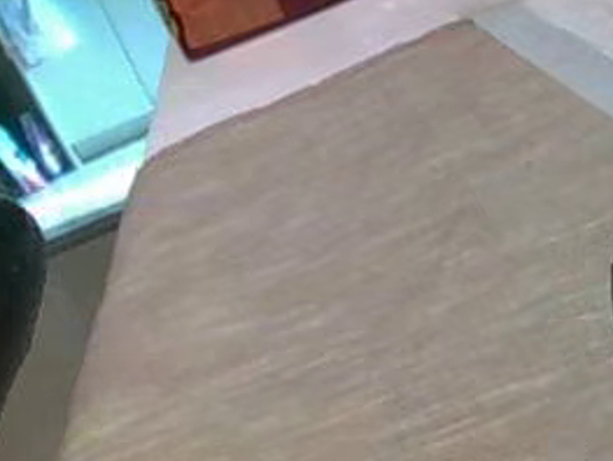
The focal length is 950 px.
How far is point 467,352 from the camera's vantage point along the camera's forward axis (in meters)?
0.22

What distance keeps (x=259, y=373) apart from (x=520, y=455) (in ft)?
0.26

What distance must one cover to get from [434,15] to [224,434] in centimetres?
27.1

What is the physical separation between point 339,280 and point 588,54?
0.432ft

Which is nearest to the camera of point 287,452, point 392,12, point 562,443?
point 562,443

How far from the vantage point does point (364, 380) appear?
22.5 cm

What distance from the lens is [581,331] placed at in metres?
0.21

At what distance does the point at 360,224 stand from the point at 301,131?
95 millimetres

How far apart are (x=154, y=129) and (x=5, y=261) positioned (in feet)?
1.24

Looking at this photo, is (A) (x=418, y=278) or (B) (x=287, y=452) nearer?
(B) (x=287, y=452)

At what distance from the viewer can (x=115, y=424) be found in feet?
0.83

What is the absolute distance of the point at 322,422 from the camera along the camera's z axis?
21.7 cm

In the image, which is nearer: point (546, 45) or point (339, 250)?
point (339, 250)

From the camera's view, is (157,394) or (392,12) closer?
(157,394)

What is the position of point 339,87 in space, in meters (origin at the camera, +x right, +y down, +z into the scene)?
(0.014, -0.062, 0.405)

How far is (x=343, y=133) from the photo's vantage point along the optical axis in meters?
0.36

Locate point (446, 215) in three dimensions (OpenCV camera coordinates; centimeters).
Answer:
(4.0, -0.5, 27.4)

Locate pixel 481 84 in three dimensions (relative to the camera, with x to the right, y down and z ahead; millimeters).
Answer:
(63, -53, 345)

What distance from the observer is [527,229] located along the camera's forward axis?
25.0 centimetres

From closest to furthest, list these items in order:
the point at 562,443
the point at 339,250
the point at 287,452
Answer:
the point at 562,443
the point at 287,452
the point at 339,250

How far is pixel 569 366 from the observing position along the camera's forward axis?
0.20 meters

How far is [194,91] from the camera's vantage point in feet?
1.62

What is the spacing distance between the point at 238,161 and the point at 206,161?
21 mm
